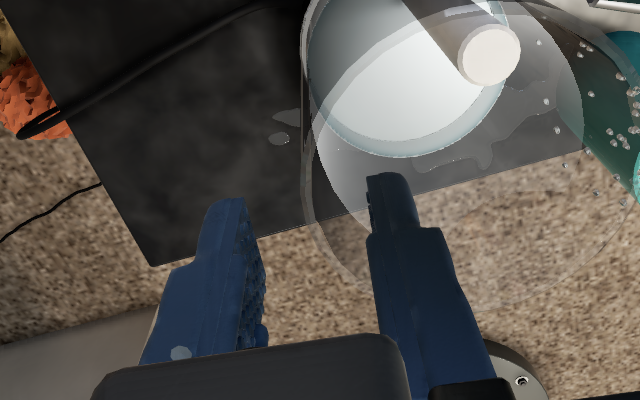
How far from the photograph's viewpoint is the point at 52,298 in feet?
3.498

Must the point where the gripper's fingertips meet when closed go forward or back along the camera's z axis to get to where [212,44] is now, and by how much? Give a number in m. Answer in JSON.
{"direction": "forward", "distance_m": 0.158}

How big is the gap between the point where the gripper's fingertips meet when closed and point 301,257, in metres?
0.880

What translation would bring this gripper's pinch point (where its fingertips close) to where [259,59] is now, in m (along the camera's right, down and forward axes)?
(-0.033, -0.089, 0.163)

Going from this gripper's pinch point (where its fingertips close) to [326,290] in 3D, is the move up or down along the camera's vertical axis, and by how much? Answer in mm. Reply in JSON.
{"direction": "down", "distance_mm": 166}

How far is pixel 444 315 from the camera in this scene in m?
0.099

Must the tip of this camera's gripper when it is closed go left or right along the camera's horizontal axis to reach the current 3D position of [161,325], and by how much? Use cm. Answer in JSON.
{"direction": "left", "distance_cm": 3.0}

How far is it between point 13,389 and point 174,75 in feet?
2.968

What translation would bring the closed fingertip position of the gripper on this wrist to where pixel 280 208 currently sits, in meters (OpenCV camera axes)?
(-0.024, -0.002, 0.213)

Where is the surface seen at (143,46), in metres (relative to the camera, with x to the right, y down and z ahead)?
(-0.100, -0.087, 0.315)

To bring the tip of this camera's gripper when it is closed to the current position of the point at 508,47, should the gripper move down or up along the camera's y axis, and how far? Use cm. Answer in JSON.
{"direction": "up", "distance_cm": 5.1}

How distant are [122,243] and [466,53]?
946 millimetres

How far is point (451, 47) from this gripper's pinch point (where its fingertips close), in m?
0.067

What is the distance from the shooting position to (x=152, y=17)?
308 millimetres

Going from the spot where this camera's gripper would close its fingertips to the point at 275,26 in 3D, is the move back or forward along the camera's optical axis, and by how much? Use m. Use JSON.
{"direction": "forward", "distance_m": 0.154}

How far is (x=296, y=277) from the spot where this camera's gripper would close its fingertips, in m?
0.909

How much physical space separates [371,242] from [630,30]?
0.906 feet

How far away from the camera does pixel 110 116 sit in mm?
336

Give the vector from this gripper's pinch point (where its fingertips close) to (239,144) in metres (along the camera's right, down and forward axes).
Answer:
(-0.048, -0.042, 0.189)

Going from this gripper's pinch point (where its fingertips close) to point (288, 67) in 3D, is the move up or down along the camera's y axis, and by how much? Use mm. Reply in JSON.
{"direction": "up", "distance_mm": 85}
